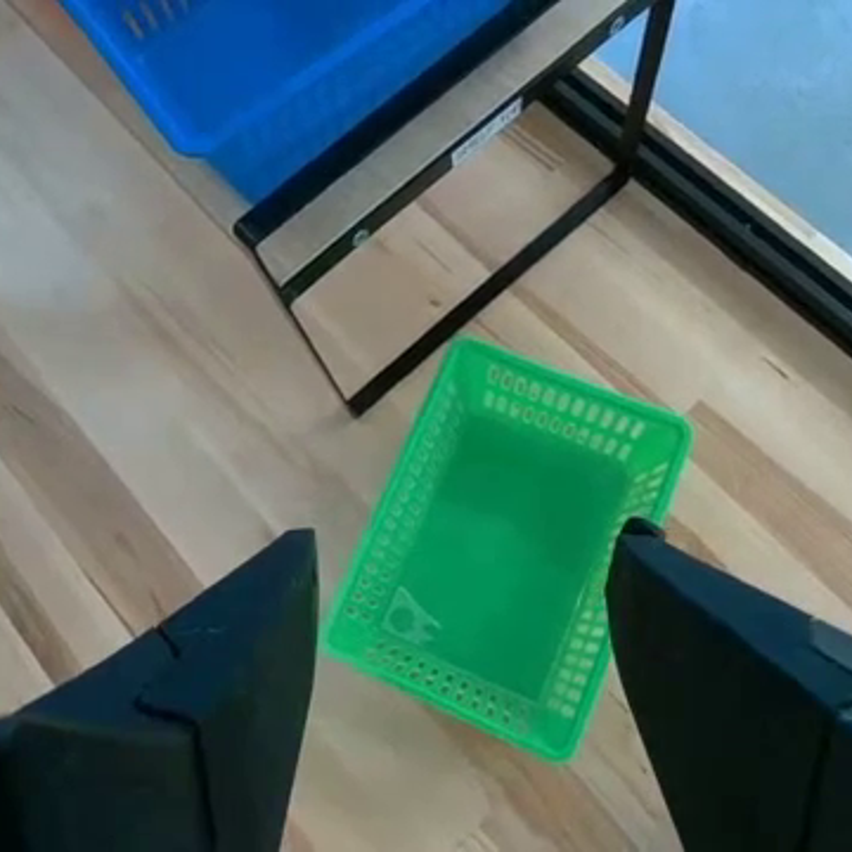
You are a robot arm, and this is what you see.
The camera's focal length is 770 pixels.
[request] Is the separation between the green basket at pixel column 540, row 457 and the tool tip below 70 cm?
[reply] yes
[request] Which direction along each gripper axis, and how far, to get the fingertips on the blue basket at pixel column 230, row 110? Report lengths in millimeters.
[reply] 58 mm left / 64 mm up / 137 mm forward
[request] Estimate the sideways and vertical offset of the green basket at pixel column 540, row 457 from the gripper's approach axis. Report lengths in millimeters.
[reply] 62 mm right / 95 mm down
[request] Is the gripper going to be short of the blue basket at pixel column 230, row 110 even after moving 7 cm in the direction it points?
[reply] yes
